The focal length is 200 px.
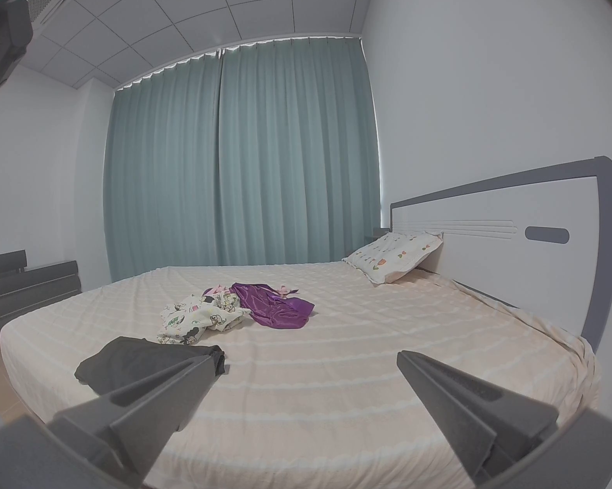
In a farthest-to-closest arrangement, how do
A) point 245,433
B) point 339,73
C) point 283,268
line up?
point 339,73 → point 283,268 → point 245,433

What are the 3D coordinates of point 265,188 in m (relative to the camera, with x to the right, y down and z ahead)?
(-0.380, -0.538, 1.872)

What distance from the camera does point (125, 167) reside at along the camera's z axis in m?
1.839

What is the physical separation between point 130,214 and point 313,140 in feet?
7.258

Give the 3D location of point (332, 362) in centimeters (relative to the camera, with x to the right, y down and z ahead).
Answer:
(5.9, 25.5, 39.5)

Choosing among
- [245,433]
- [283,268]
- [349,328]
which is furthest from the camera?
[283,268]

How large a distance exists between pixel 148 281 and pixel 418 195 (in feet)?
5.972

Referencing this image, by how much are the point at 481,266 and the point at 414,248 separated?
1.128 ft

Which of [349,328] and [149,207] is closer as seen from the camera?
[349,328]

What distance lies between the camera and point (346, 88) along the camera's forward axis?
1.772 m

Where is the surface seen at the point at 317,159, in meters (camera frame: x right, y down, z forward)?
(0.107, -0.805, 1.849)

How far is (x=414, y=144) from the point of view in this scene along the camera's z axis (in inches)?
45.30

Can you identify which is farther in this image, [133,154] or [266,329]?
[133,154]

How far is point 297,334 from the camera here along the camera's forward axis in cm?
52.0

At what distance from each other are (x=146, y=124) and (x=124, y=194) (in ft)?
2.912

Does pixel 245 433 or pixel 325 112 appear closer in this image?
pixel 245 433

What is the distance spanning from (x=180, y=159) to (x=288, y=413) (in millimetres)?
2359

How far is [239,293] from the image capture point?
0.711m

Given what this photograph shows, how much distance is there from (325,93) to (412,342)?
2.232 meters

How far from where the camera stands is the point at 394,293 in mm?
792

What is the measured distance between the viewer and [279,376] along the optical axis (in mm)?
353

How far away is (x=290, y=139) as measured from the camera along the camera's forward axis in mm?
1832

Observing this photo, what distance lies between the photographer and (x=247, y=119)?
1817 mm
